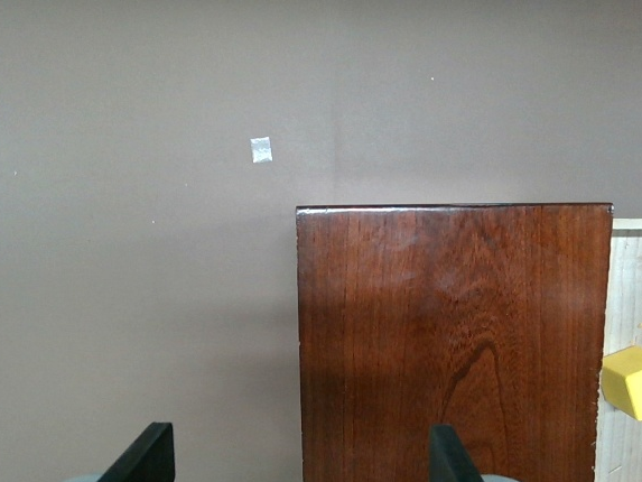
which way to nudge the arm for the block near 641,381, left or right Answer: Right, no doubt.
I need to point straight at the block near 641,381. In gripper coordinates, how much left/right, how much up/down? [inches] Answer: You'd move 12.1 inches to the right and 2.5 inches down.
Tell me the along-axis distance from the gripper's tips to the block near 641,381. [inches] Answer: Looks like 9.6 inches.
